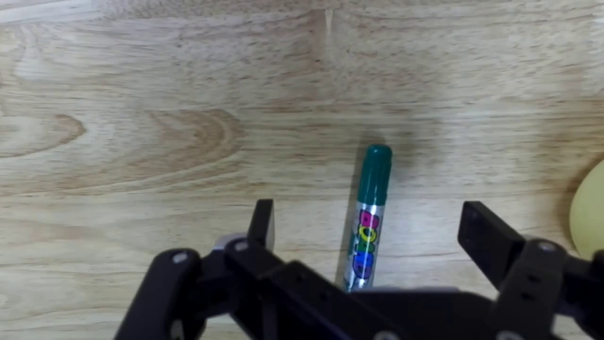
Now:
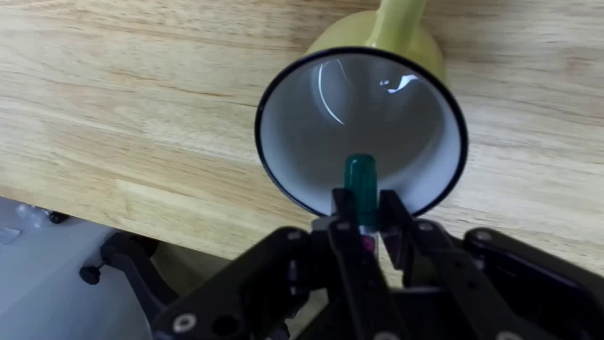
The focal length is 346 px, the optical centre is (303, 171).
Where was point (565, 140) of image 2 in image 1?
out of view
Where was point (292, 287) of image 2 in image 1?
on the gripper
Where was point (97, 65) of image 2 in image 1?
hidden
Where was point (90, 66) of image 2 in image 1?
hidden
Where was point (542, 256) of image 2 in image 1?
on the gripper
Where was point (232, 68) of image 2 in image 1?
hidden
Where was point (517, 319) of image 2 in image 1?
on the gripper
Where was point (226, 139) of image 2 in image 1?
hidden
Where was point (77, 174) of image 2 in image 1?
out of view
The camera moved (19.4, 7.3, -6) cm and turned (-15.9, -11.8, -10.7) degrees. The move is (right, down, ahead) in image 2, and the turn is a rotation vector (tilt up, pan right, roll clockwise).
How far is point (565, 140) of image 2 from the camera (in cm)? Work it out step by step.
Match in image 1: out of view, so can't triangulate
Depth: about 21.4 cm
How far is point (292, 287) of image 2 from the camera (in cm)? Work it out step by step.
Match in image 1: it moves with the camera, so can't triangulate
Depth: about 12.2 cm
